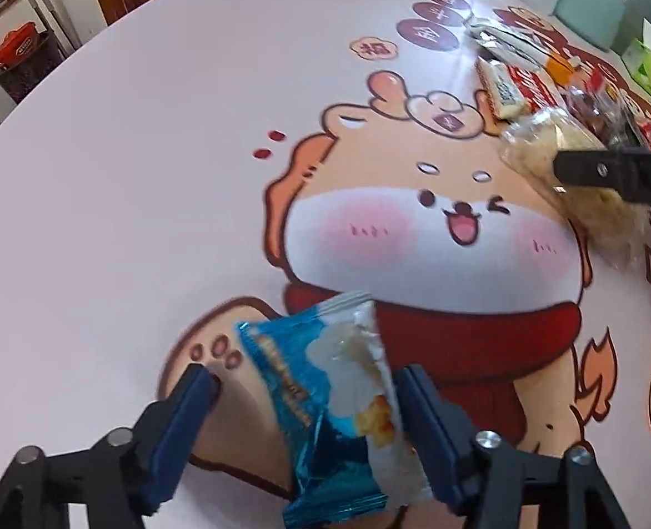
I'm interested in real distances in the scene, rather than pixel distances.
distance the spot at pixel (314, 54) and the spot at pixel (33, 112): 23.7 centimetres
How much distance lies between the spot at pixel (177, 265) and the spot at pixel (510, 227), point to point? 16.1 centimetres
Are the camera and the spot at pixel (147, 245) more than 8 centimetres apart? yes
